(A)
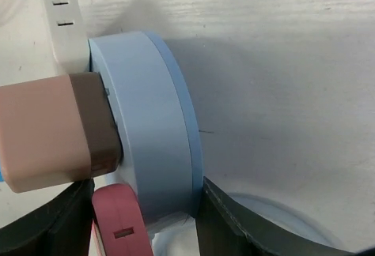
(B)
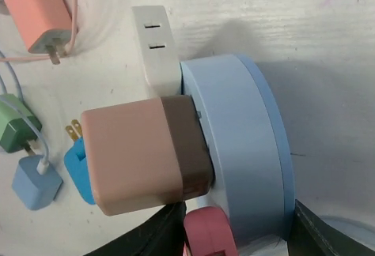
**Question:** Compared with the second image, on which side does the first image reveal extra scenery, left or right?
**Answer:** Right.

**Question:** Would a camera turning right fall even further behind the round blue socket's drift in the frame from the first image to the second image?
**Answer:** No.

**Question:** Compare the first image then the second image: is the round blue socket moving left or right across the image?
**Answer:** Right.

